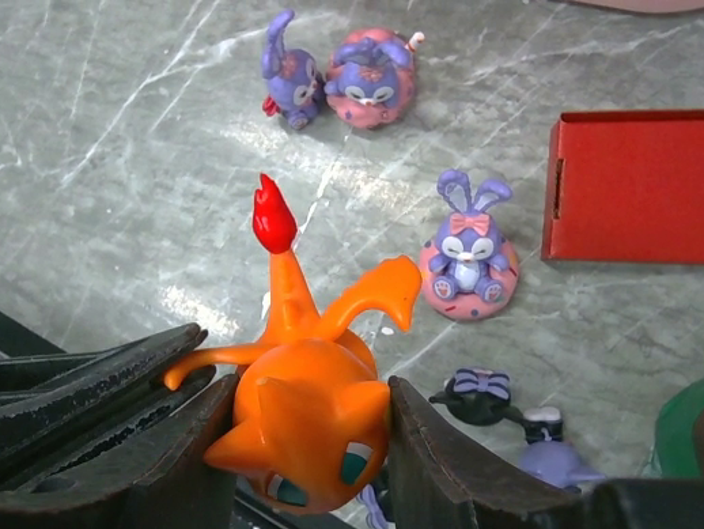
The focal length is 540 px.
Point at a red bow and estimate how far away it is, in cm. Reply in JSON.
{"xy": [460, 223], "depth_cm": 29.5}
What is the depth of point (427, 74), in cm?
35.0
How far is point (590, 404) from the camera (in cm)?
33.3
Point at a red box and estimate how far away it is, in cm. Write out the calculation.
Pixel: (650, 186)
Endpoints: (649, 112), (649, 261)
Apparent size = 261 - 112 = 149 px
Real size ≈ 8.4 cm
Distance from the camera = focal length * real size / apparent size = 540 * 8.4 / 149 = 30.4 cm
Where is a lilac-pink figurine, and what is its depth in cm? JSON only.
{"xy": [296, 94], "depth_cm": 32.8}
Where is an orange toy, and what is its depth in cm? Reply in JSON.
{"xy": [309, 438], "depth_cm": 11.7}
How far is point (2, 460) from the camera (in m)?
0.109
